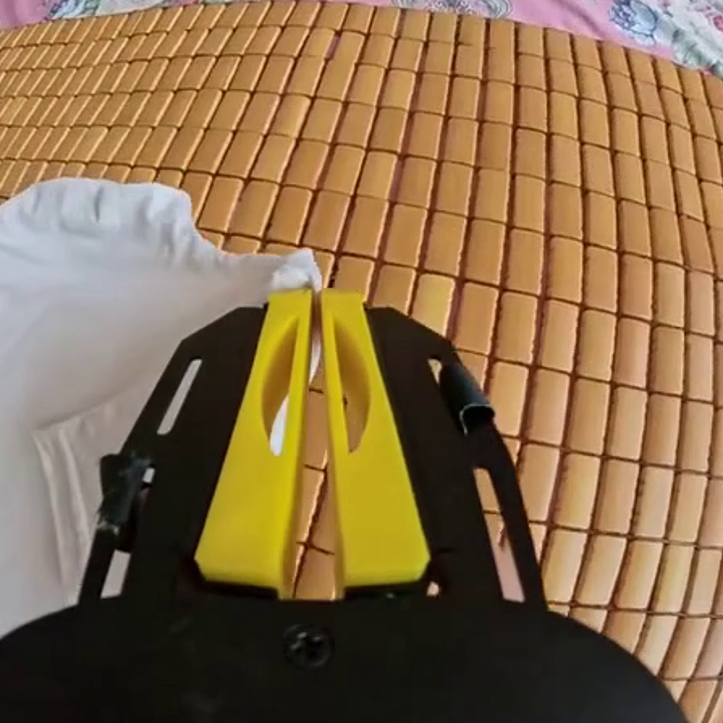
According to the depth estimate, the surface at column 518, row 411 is 239 millimeters from the camera.
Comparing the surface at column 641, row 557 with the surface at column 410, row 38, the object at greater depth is the surface at column 410, row 38.
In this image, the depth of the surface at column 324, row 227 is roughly 268 millimeters.
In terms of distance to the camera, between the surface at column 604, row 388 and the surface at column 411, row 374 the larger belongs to the surface at column 604, row 388.
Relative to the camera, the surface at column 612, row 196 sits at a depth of 263 millimeters.
